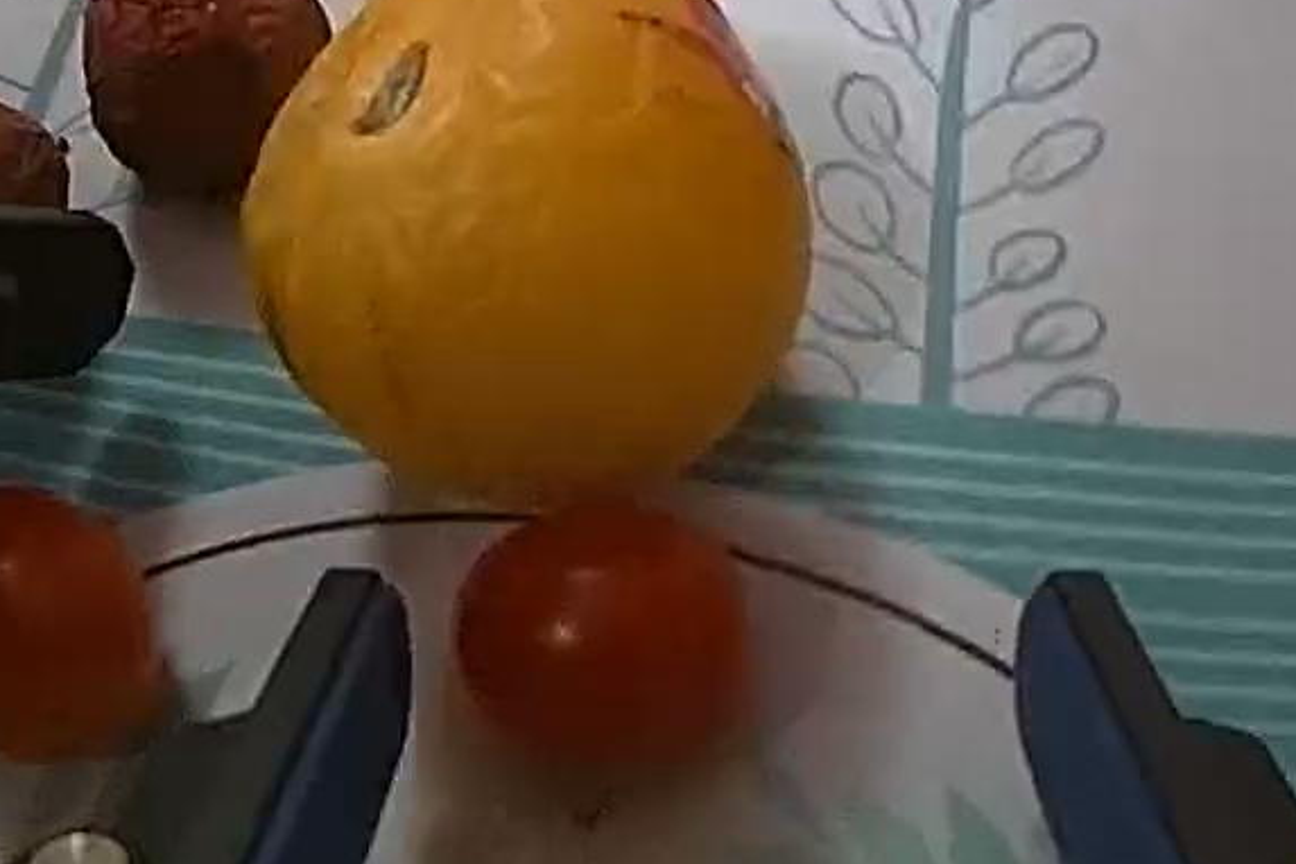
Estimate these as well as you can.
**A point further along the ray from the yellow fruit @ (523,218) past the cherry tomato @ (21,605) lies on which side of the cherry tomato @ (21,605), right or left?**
Left

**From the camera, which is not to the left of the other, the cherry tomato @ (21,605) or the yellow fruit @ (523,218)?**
The yellow fruit

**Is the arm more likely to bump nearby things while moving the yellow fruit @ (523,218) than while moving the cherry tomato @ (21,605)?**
Yes

